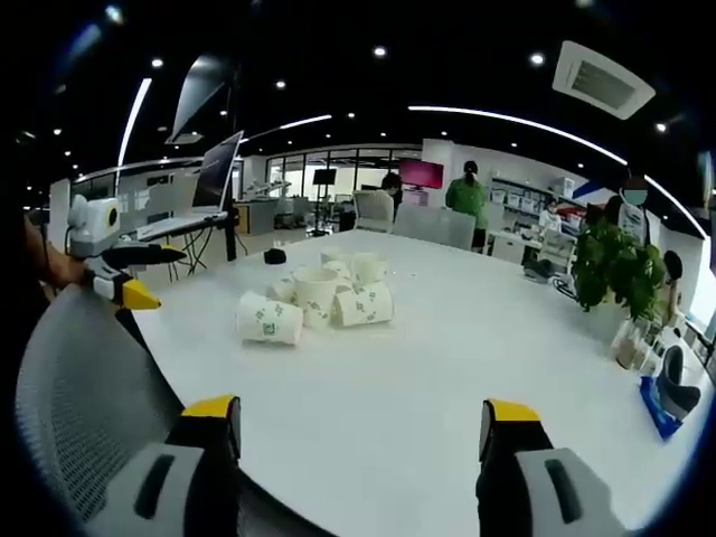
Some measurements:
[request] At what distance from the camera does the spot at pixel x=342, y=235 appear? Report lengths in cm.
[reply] 114.4 centimetres.
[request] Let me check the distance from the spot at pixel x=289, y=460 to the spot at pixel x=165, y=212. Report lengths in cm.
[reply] 634.6 centimetres.
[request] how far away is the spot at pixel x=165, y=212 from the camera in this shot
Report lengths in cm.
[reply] 402.7 centimetres.
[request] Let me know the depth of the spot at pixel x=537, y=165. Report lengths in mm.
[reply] 3542 millimetres.
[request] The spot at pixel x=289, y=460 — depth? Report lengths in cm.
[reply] 16.4 centimetres.
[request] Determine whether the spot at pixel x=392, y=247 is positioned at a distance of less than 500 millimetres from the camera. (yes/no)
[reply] No.
